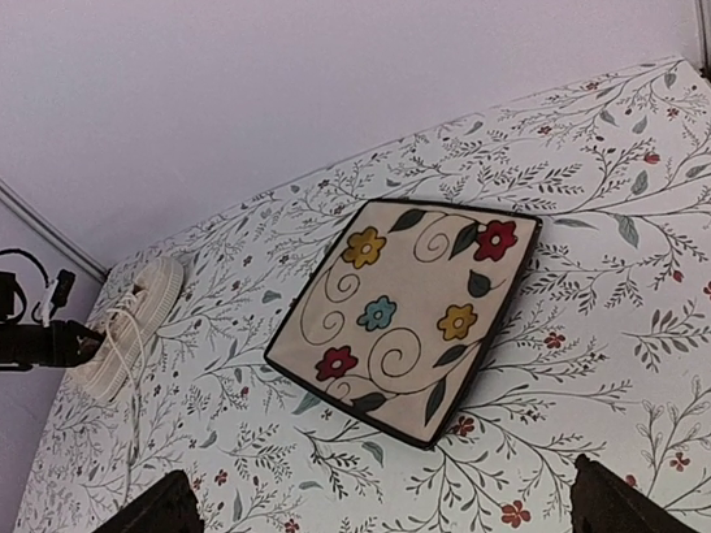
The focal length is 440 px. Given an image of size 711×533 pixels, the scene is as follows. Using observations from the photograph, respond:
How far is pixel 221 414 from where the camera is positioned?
43.7 cm

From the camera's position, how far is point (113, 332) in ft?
1.933

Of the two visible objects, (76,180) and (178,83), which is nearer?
(178,83)

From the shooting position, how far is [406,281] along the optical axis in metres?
0.398

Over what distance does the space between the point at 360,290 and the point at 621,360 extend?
9.56 inches

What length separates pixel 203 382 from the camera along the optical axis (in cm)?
48.4

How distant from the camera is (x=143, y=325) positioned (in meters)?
0.613

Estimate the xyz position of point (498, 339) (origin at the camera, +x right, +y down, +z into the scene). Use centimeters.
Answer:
(10.9, 5.6, 32.3)

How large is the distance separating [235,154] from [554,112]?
0.443m

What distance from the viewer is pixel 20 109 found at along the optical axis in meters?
0.589

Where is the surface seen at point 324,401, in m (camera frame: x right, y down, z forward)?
(-0.026, 0.110, 0.352)

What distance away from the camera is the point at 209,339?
52.7 cm

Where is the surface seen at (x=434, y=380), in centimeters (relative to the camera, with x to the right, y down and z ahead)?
(5.9, 8.5, 32.0)

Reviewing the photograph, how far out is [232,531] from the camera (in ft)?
1.113

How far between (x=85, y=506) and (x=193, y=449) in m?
0.243

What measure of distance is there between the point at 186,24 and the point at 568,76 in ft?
1.536

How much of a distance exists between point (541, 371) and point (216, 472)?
317mm

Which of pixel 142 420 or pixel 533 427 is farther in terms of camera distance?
pixel 142 420

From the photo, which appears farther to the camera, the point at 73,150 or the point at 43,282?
the point at 43,282

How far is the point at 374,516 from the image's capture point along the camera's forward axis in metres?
0.287

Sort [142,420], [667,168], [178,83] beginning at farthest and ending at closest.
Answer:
[178,83]
[142,420]
[667,168]

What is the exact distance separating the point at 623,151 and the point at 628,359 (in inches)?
8.34

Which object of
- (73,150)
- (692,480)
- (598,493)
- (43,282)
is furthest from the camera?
(43,282)
